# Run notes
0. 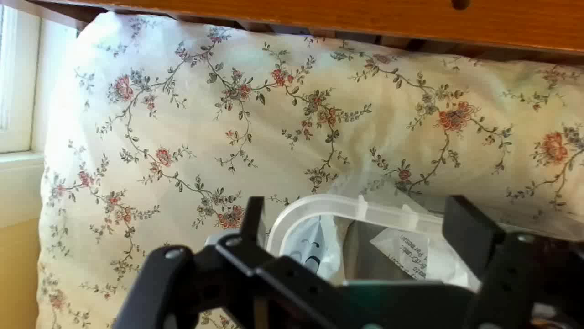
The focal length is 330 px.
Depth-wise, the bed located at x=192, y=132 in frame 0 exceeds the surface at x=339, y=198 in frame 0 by 293 mm.
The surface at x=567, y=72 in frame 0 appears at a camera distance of 442 mm.
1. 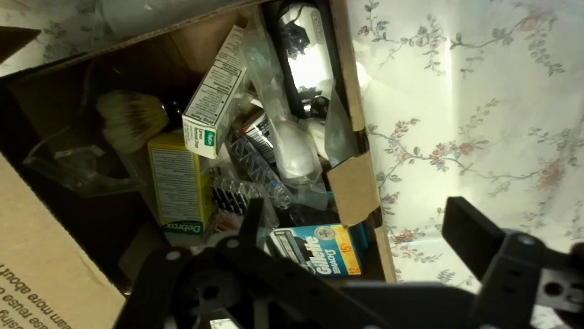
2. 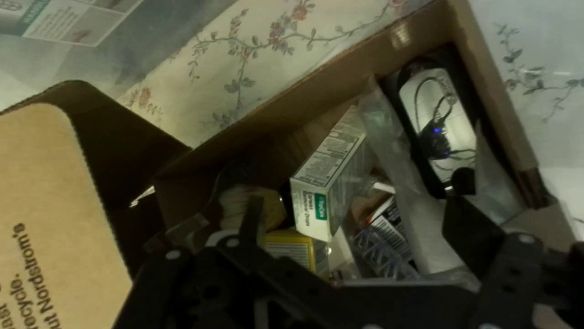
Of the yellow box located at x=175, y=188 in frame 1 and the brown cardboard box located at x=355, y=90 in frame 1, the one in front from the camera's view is the brown cardboard box.
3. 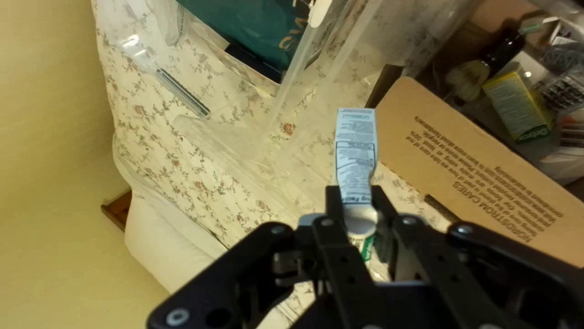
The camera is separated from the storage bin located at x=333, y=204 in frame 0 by 214 mm.
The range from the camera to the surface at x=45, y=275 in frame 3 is 1571 mm.
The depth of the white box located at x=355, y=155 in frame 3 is 171 mm.
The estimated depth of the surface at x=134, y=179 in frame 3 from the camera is 1548 mm.
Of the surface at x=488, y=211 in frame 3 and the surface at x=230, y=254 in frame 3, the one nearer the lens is the surface at x=230, y=254 in frame 3.
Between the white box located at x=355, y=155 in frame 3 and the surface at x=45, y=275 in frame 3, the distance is 1911 mm.
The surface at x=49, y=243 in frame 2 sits 134 mm from the camera.
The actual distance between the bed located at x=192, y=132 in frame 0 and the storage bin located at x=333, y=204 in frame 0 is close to 354 mm.
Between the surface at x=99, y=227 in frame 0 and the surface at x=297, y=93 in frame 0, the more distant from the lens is the surface at x=99, y=227 in frame 0.
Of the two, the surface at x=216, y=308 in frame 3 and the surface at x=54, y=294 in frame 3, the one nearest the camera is the surface at x=216, y=308 in frame 3.
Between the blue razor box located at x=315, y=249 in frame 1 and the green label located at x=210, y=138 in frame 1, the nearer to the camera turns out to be the green label.
